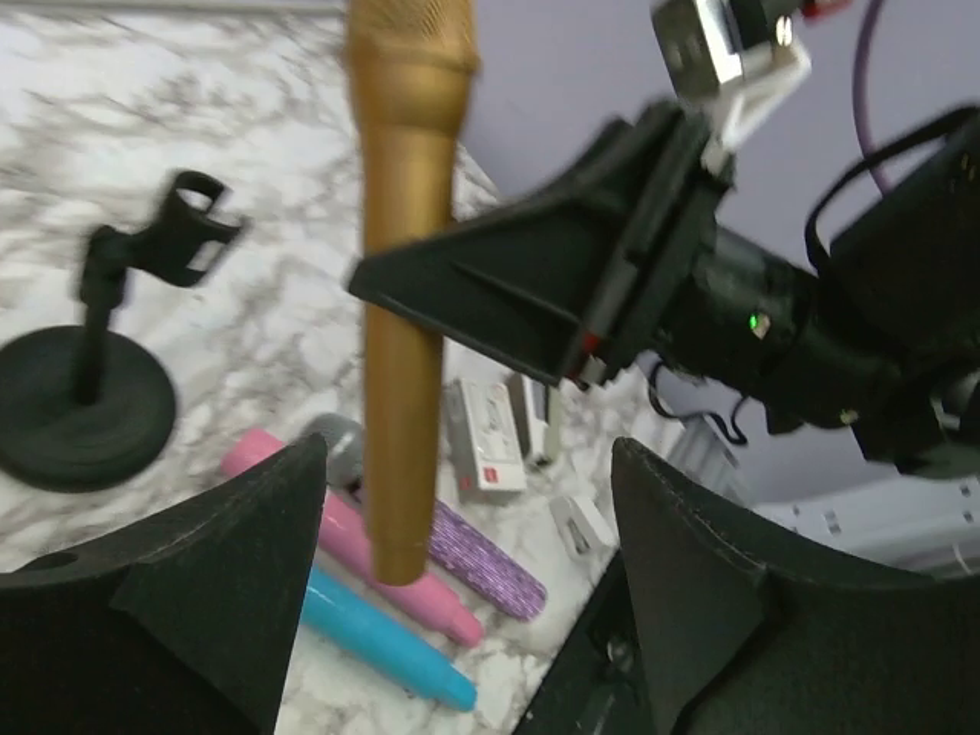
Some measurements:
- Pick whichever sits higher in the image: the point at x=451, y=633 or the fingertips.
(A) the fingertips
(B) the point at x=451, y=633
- (A)
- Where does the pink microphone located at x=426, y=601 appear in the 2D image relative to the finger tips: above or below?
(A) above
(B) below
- (B)
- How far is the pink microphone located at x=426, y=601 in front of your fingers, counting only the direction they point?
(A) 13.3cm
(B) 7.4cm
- (B)
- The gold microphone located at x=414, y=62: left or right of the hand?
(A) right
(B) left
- (B)
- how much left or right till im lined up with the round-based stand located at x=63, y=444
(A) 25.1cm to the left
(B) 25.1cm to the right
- (A)
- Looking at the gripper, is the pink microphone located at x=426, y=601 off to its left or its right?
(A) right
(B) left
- (B)
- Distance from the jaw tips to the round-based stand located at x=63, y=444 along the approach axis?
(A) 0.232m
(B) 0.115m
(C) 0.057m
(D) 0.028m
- (B)
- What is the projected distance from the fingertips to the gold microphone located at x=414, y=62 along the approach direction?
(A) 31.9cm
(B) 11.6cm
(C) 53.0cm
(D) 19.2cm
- (B)
